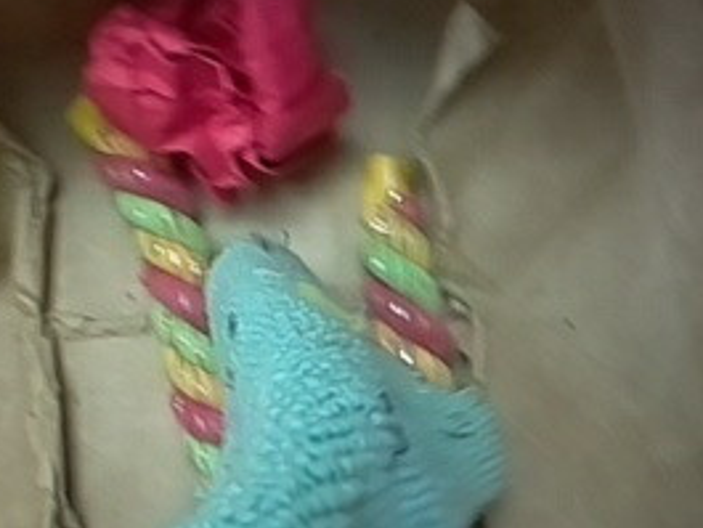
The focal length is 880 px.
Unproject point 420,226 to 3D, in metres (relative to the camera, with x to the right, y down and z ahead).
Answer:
(0.016, -0.008, 0.208)

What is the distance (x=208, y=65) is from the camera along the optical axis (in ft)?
0.57

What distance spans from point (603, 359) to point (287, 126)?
0.09 m

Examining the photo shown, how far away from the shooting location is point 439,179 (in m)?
0.21

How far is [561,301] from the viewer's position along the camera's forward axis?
21.5 centimetres

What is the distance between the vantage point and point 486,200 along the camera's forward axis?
0.21 metres

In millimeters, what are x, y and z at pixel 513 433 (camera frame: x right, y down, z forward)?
(37, 38, 204)

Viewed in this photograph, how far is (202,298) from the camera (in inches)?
7.91

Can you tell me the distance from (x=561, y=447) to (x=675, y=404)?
0.03 meters

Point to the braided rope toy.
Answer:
(155,264)

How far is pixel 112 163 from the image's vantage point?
202 mm

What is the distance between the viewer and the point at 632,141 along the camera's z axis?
0.716 feet

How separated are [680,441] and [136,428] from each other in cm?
12.7

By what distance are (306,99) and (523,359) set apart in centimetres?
8.0

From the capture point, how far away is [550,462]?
20.4cm
